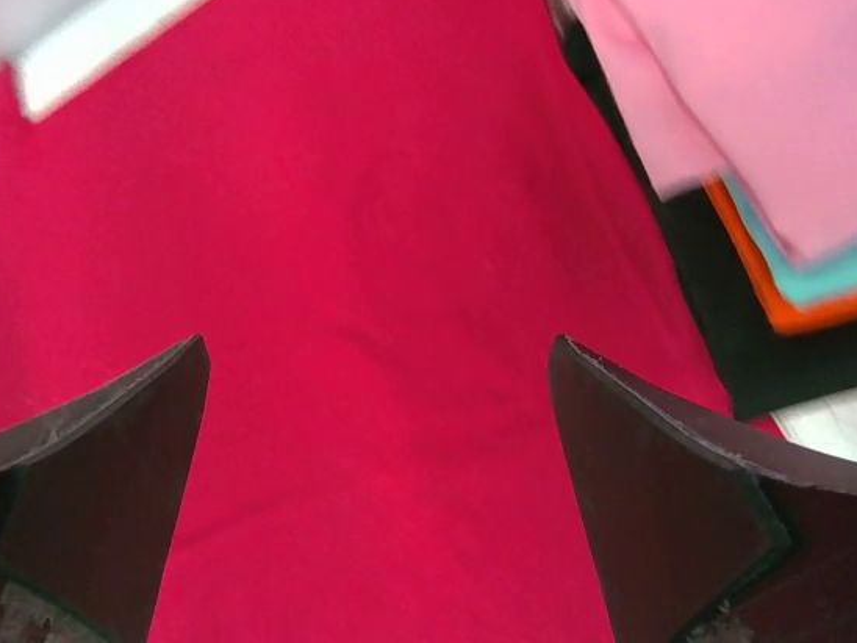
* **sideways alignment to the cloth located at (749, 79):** right 12 cm
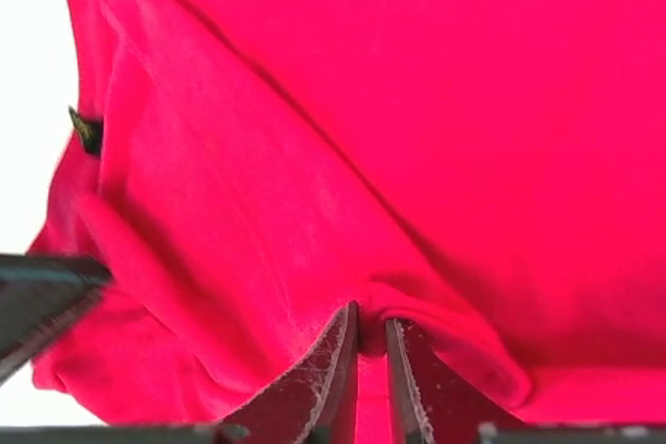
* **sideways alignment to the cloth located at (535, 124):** right 4 cm
